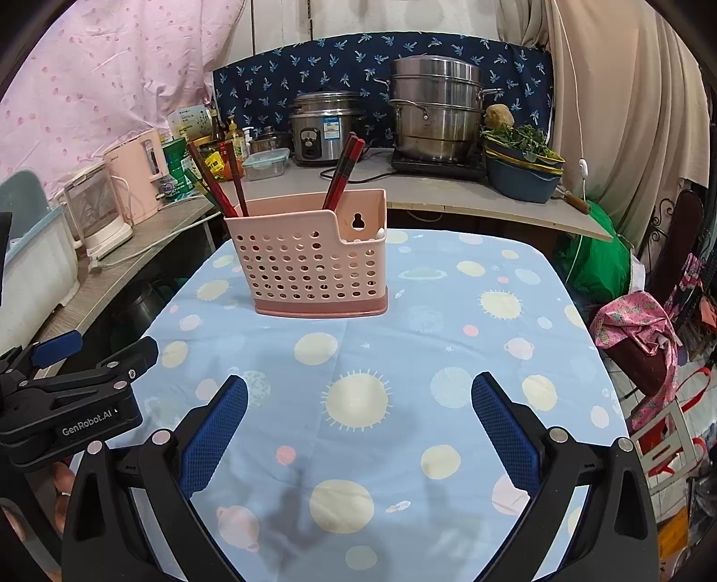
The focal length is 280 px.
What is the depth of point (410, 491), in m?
0.190
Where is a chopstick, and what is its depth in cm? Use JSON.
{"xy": [215, 189], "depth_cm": 26.1}
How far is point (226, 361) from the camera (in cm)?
30.8
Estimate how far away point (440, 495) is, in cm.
18.3
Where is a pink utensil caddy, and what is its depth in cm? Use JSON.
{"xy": [309, 261], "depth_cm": 30.9}
